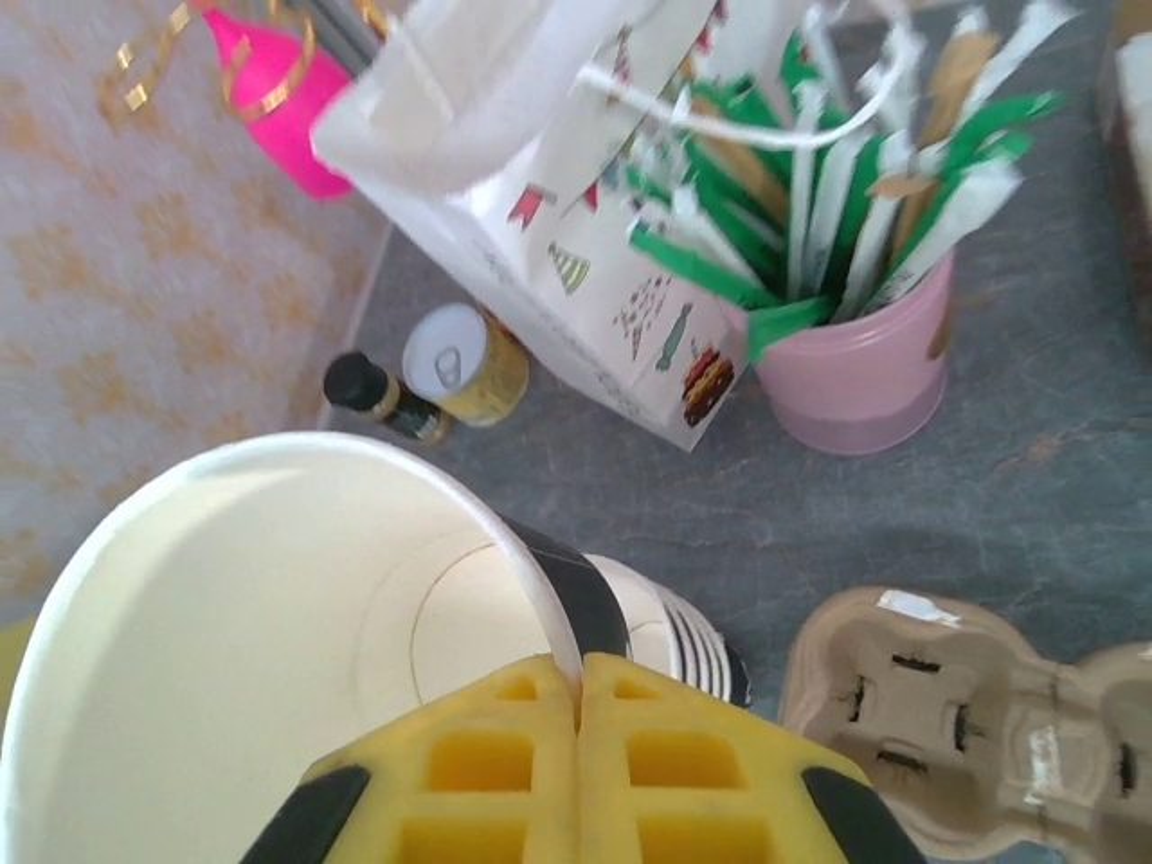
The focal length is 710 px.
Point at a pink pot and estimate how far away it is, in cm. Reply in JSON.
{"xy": [854, 387], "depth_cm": 34.4}
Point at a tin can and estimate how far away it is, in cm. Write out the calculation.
Location: (465, 368)
Edge pixels: (413, 331), (521, 398)
Size in the image = √((521 − 413)² + (398 − 331)²) = 127 px
Actual size ≈ 9.7 cm
Depth = focal length × actual size ÷ size in the image = 710 × 9.7 ÷ 127 = 54.2 cm
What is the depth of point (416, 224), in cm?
33.8
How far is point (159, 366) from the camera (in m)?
0.576
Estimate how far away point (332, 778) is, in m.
0.062
